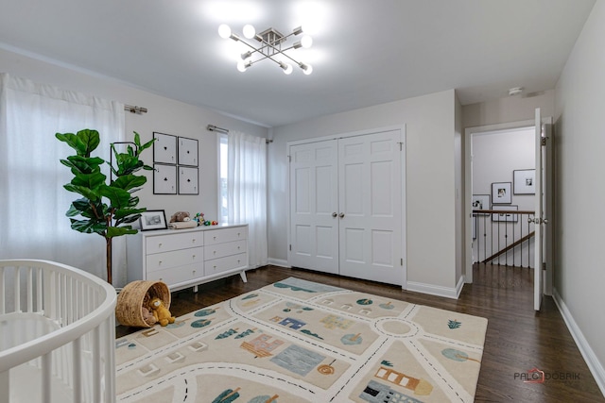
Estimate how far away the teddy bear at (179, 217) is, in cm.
355.5
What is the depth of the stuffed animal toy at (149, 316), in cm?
262.5
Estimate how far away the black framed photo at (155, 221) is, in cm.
336.7
